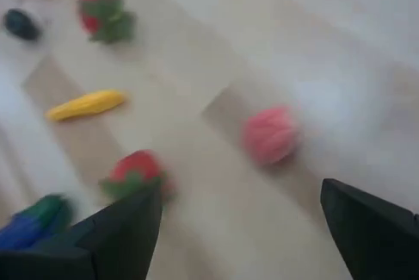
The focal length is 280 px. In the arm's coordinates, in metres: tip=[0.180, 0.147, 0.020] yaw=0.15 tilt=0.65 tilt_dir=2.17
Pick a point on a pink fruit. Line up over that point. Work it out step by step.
Pink fruit: at (268, 135)
Spot straight below the gripper: (261, 194)
Offset right in the picture ≈ 0.008 m
Offset up in the picture ≈ 0.027 m
Picture right, in the arm's axes = (cos(yaw), sin(yaw)) = (cos(0.15), sin(0.15)) = (0.989, 0.149)
Picture up, in the arm's axes = (-sin(yaw), cos(yaw)) = (-0.149, 0.989)
Move = offset right × picture right + offset up × picture up = 0.008 × (0.989, 0.149) + 0.027 × (-0.149, 0.989) = (0.004, 0.028) m
New position = tip + move = (0.180, 0.147) + (0.004, 0.028) = (0.184, 0.175) m
Distance to move = √(0.004² + 0.028²) = 0.028 m
Already lined up (within 0.02 m)? 0.028 ≥ 0.02, so no
